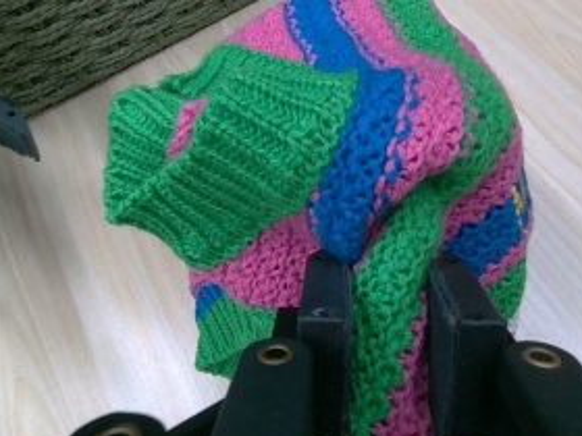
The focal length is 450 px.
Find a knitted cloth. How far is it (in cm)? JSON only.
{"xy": [329, 142], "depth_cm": 8.6}
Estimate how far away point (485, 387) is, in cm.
7.4
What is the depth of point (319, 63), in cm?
10.3
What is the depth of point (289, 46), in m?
0.113
